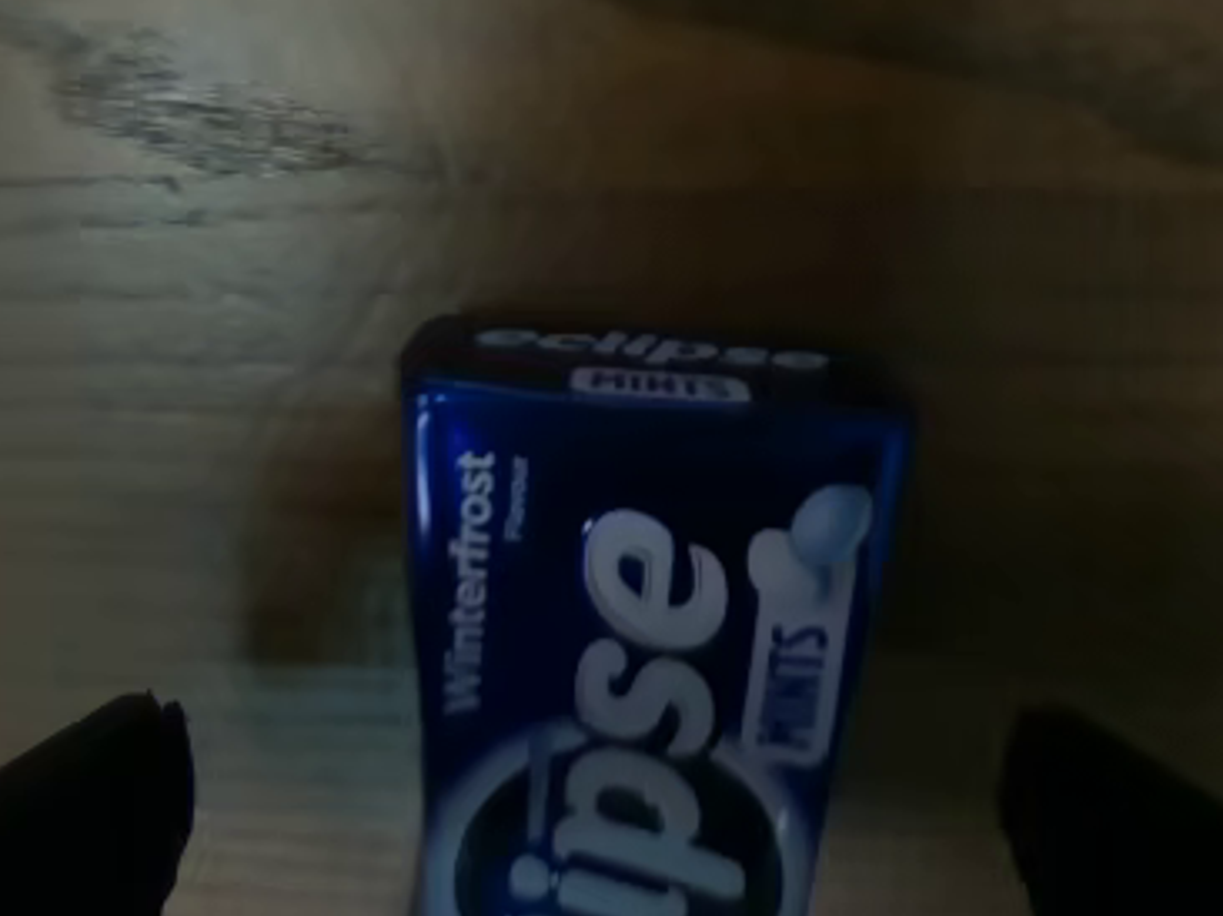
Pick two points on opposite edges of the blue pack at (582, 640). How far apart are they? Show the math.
Real span ≈ 3.4 cm
Endpoints: (416, 640), (863, 640)
Span in pixels = 863 - 416 = 447 px
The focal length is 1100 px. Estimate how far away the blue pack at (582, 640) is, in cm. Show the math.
Depth = focal length * real span / span in pixels = 1100 * 3.4 / 447 = 8.4 cm
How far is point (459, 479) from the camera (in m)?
0.08
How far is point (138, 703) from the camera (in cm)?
8.4
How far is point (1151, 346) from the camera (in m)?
0.10
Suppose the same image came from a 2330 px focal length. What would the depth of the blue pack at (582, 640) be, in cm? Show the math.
Depth = focal length * real span / span in pixels = 2330 * 3.4 / 447 = 17.7 cm
